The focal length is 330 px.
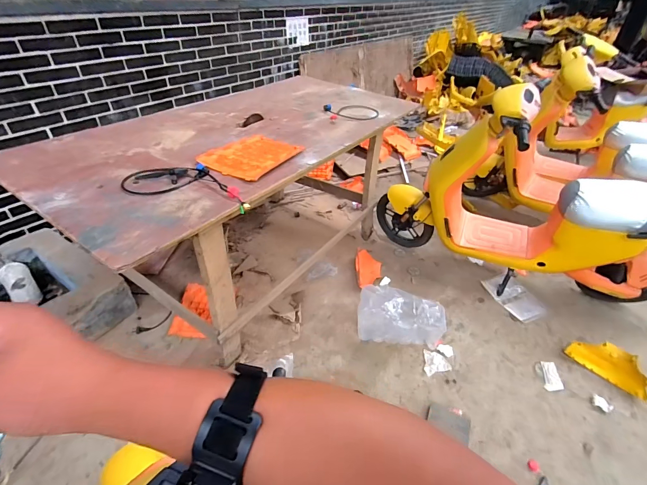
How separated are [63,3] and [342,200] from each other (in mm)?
1817

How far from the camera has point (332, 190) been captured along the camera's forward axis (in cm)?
217.5

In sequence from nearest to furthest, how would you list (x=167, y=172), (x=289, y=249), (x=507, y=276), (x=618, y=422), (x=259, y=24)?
(x=167, y=172)
(x=618, y=422)
(x=507, y=276)
(x=289, y=249)
(x=259, y=24)

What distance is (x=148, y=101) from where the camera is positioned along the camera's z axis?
79.46 inches

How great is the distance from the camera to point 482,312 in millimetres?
1713

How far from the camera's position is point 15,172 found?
104.9 centimetres

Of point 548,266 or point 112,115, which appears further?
point 112,115

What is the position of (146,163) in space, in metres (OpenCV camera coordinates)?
(-0.611, -0.272, 1.134)

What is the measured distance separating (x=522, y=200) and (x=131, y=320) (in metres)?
2.349

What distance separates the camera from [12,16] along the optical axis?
143.7 centimetres

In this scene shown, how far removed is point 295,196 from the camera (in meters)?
2.502

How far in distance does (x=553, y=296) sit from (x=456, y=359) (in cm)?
76.2

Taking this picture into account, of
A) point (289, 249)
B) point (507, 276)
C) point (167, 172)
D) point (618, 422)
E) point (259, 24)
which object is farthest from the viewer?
point (259, 24)

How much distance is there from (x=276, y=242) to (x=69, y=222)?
131.1cm

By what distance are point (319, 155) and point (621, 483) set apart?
62.15 inches

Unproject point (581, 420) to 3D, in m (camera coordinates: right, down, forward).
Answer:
(1.007, 0.697, 1.282)

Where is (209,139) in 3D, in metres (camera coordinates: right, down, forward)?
(-0.472, -0.426, 1.356)

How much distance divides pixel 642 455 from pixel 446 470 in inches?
63.13

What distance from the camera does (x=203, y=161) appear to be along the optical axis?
116.2 centimetres

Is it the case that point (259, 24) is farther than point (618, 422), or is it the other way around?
point (259, 24)

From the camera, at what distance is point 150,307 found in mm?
1640

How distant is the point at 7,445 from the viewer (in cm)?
111.4

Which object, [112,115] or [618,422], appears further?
[112,115]
